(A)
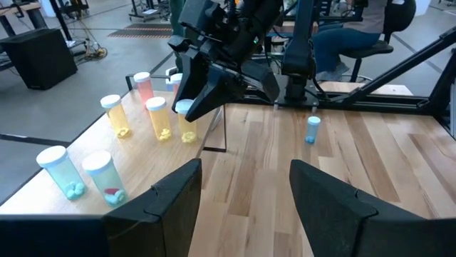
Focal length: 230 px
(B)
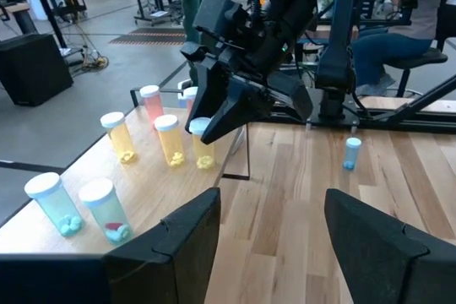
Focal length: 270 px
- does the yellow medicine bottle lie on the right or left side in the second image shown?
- left
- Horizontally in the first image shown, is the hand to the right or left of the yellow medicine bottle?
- right
